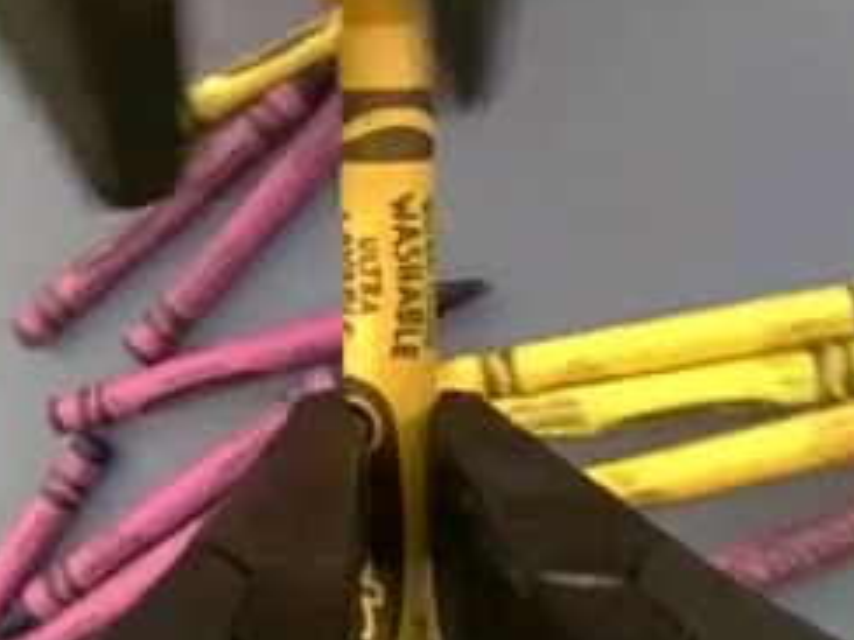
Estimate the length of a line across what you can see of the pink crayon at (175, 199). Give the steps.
Actual span ≈ 8.3 cm
Edge pixels: (19, 338), (316, 76)
Span in the image = √((316 - 19)² + (338 - 76)²) = 396 px
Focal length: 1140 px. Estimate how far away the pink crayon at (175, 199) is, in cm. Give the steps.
Depth = focal length × actual span / span in the image = 1140 × 8.3 / 396 = 23.9 cm
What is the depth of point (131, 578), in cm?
21.9
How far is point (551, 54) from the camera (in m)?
0.216
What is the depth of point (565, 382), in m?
0.196
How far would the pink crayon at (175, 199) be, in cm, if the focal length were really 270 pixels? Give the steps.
Depth = focal length × actual span / span in the image = 270 × 8.3 / 396 = 5.7 cm
